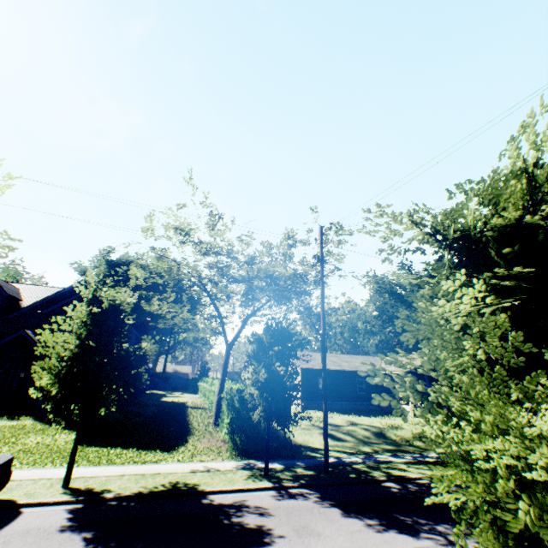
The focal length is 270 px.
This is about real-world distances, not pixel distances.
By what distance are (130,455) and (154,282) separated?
182 feet

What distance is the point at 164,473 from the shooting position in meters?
10.8

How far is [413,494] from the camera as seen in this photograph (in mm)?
10102

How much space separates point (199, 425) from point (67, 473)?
9287 mm

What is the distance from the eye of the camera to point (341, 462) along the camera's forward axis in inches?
523

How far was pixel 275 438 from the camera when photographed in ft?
55.9

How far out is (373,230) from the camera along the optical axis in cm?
366

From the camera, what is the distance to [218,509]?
8.38 metres

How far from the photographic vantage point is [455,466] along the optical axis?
8.45 feet

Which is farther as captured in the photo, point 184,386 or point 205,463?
point 184,386

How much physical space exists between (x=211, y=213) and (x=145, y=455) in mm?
12257

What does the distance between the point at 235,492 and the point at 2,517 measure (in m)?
6.48

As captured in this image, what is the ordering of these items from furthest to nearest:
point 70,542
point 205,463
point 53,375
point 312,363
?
point 312,363, point 205,463, point 53,375, point 70,542

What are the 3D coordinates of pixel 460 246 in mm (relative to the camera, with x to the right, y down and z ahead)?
(1926, -288, 2834)

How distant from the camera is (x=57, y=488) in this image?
9.09 meters

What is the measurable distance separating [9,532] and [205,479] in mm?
5578

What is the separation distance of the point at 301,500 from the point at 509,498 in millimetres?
9387

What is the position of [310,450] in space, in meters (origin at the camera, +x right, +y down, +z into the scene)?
(2.06, 10.03, 15.55)

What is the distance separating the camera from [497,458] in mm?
2008

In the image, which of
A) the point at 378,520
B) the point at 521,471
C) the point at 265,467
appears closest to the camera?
the point at 521,471

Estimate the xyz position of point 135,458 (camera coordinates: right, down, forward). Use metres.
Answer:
(-6.47, 8.64, 12.83)

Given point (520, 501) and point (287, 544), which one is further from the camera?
point (287, 544)
